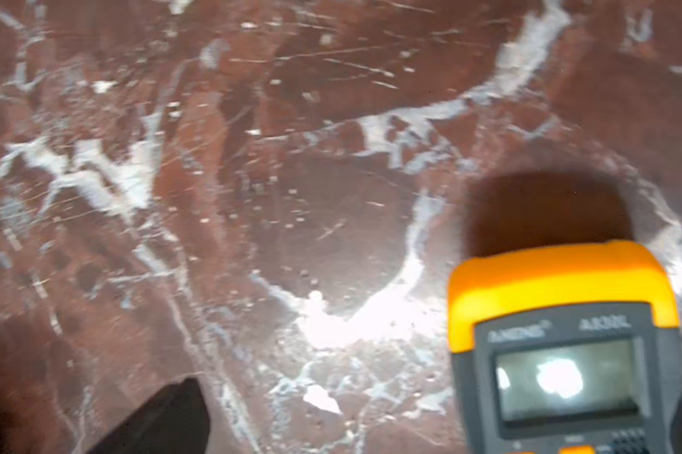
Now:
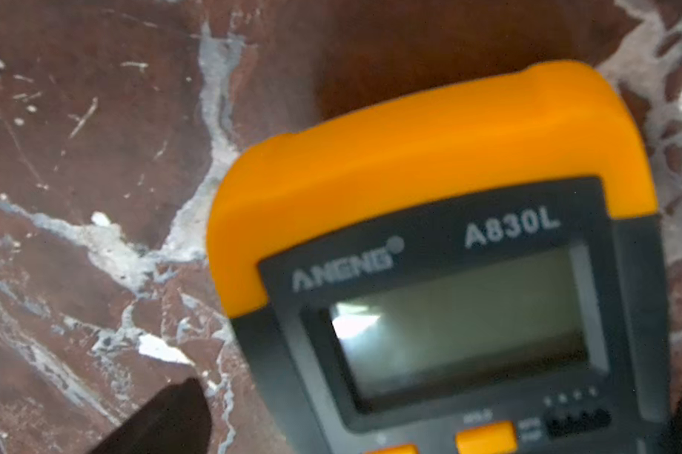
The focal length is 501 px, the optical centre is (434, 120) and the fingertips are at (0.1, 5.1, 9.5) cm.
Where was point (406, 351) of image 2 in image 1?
[538, 391]
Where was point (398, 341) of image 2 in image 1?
[535, 384]
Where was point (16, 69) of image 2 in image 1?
[301, 195]
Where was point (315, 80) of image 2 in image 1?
[480, 229]
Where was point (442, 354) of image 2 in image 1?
[558, 397]
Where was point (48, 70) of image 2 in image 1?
[320, 199]
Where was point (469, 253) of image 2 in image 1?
[582, 334]
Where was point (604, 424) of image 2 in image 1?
out of view
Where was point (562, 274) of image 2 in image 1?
[628, 354]
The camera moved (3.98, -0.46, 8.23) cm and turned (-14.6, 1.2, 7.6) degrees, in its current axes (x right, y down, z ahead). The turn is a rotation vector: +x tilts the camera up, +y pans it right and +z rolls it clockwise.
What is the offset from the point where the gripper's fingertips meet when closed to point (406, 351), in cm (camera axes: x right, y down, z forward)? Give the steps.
In image 1: (538, 391)
Lens distortion: small
Corrected for the turn = (538, 391) rotated by (14.6, -1.2, -7.6) degrees = (542, 229)
Disparity in x = 542 - 406 = 136 px
Pixels from centre = 542 - 434 = 108 px
Depth = (focal length · move right - pixels from centre · move ahead) / disparity = (501 · 3.98 - 108 · 8.23) / 136 = (1993.98 - 888.84) / 136 = 1105.14 / 136 = 8.1 cm
Right of the camera ≈ -0.5 cm
Down from the camera ≈ 3.5 cm
From the fingertips = (right, down, depth) - fingertips = (-0.5, 3.5, 8.1) - (0.1, 5.1, 9.5) = (-0.6, -1.6, -1.4) cm
Between the fingers? no
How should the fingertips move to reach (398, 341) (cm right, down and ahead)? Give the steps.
In image 1: (535, 384)
Lens distortion: small
Corrected for the turn = (535, 384) rotated by (14.6, -1.2, -7.6) degrees = (539, 224)
Disparity in x = 539 - 398 = 141 px
Pixels from centre = 539 - 434 = 105 px
Depth = (focal length · move right - pixels from centre · move ahead) / disparity = (501 · 3.98 - 105 · 8.23) / 141 = (1993.98 - 864.15) / 141 = 1129.83 / 141 = 8.0 cm
Right of the camera ≈ -0.6 cm
Down from the camera ≈ 3.3 cm
From the fingertips = (right, down, depth) - fingertips = (-0.6, 3.3, 8.0) - (0.1, 5.1, 9.5) = (-0.7, -1.8, -1.5) cm
Between the fingers? no
